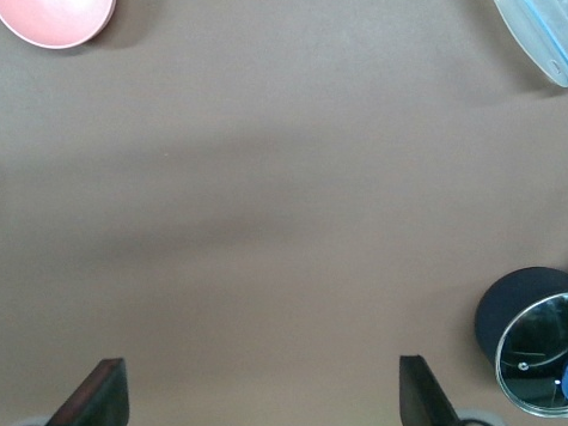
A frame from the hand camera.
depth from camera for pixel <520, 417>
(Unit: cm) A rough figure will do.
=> About 68 centimetres
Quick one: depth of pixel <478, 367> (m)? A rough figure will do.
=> About 0.66 metres
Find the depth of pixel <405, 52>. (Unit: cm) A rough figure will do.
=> About 54 centimetres
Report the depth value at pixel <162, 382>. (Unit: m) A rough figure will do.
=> About 0.68 metres
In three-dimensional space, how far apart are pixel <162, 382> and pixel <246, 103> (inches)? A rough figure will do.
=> About 16 inches
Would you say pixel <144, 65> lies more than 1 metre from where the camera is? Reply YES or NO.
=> NO
